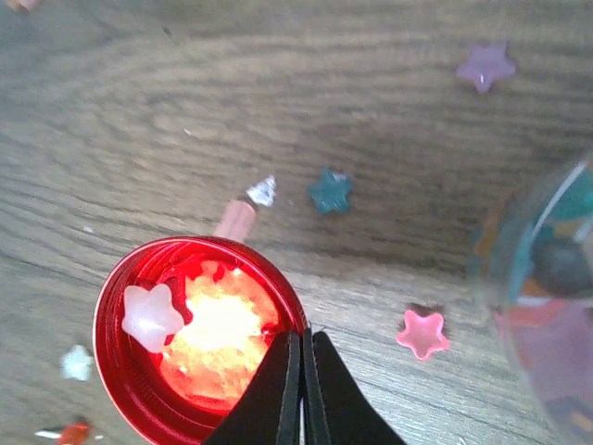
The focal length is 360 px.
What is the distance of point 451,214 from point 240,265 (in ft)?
0.333

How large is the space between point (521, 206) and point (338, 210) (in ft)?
0.252

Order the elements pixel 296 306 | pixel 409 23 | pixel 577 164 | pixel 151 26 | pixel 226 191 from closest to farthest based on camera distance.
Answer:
1. pixel 296 306
2. pixel 577 164
3. pixel 409 23
4. pixel 226 191
5. pixel 151 26

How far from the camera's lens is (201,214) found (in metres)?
0.200

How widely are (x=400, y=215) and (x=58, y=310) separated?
22.4 centimetres

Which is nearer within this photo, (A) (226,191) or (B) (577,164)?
(B) (577,164)

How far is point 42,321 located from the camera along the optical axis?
0.788ft

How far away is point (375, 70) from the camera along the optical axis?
0.170 metres

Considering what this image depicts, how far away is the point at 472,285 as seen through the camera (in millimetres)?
154

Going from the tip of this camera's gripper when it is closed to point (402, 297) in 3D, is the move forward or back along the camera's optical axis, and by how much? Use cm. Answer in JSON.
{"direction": "forward", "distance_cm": 6.8}

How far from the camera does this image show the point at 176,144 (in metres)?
0.207

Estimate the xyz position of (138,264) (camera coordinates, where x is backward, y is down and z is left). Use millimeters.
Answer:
(-105, 12, 46)

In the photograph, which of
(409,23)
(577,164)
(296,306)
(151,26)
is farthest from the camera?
(151,26)

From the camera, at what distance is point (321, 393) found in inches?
2.53

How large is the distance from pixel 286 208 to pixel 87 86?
0.161 metres

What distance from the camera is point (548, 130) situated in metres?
0.146

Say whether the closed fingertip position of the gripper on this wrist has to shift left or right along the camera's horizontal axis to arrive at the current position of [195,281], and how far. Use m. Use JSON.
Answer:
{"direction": "left", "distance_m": 0.031}

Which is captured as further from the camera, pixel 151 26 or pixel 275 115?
pixel 151 26

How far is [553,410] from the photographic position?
0.465ft

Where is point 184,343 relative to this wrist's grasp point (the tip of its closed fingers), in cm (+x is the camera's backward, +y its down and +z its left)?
(-1.5, 0.2, 3.5)

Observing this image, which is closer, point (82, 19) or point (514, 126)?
point (514, 126)

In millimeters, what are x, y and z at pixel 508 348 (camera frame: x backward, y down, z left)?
(-145, 51, -86)

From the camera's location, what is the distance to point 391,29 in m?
0.168

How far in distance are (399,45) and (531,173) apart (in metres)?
0.081

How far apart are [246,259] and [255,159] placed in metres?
0.104

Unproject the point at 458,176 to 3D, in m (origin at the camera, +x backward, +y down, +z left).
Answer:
(-0.157, -0.020, -0.071)

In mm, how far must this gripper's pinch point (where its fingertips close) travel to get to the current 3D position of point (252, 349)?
17
